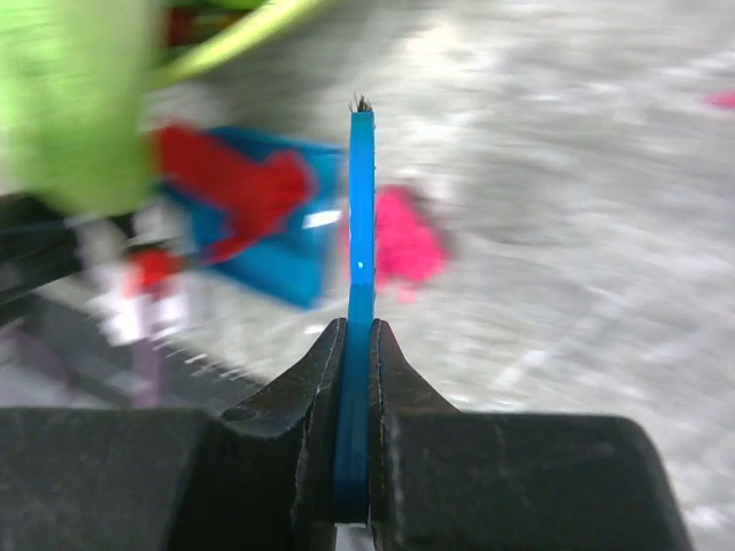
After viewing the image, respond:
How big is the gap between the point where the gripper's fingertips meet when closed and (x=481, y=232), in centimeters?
17.8

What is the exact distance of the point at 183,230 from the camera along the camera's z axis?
37.0 centimetres

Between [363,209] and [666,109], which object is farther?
[666,109]

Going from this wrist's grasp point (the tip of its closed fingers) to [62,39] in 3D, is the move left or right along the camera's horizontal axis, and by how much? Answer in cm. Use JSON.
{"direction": "left", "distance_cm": 13.7}

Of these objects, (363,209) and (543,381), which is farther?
(543,381)

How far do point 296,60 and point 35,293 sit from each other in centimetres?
38.8

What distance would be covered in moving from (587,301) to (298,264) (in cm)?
21.0

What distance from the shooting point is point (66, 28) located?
0.660ft

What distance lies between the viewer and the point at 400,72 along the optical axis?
0.940 feet

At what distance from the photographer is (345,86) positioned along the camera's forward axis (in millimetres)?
300

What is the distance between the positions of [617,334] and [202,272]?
1.071 feet

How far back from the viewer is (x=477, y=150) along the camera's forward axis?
287 millimetres

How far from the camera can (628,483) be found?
0.030 m

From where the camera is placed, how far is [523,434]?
3.2 centimetres

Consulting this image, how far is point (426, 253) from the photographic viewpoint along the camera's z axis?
12.53 inches

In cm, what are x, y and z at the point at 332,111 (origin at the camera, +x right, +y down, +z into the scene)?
(-3.0, -11.0, 30.9)

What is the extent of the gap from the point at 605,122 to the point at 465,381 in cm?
20.1

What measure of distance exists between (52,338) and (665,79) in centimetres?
59.1

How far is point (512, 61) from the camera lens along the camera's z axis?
264 millimetres

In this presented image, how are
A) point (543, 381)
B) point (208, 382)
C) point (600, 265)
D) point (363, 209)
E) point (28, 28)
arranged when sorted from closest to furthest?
1. point (363, 209)
2. point (28, 28)
3. point (600, 265)
4. point (543, 381)
5. point (208, 382)

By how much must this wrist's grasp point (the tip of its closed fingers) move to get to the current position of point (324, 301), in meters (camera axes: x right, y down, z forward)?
(-0.036, 0.004, 0.211)

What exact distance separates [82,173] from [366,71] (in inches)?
6.99

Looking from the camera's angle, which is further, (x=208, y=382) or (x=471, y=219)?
(x=208, y=382)

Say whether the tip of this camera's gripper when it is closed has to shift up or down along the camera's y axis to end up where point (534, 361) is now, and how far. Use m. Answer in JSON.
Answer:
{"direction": "down", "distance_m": 0.044}

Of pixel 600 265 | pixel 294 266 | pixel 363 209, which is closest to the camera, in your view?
pixel 363 209

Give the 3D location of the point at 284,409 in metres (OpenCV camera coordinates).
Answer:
(-0.015, 0.023, 0.075)

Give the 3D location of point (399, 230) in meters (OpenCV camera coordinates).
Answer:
(0.016, -0.030, 0.319)
